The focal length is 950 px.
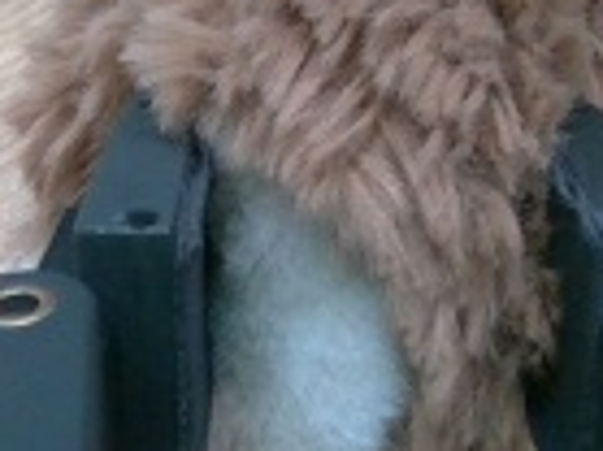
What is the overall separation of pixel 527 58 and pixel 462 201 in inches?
0.71

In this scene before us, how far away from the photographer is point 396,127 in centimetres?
8.2

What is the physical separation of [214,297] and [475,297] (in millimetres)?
23

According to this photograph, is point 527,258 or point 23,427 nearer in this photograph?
point 23,427

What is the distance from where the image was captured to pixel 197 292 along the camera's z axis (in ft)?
0.264

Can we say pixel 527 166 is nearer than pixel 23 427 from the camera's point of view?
No

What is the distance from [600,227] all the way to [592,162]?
0.011 meters

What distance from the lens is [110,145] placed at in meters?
0.086

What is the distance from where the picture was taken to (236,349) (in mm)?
86

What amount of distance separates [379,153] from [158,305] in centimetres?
2.3

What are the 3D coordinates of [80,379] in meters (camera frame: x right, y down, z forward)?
(-0.015, 0.011, 0.065)

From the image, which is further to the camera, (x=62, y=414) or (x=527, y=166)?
(x=527, y=166)

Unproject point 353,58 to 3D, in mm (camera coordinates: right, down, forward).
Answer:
(5, -15, 84)

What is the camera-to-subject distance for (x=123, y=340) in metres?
0.078

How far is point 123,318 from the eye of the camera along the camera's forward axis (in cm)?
7.7

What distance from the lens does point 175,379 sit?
0.257ft

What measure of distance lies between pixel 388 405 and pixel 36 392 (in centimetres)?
3.3

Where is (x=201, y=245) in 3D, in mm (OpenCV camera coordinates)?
(-9, 2, 81)

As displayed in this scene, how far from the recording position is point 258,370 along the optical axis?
0.280ft

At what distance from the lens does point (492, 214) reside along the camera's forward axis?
82 millimetres
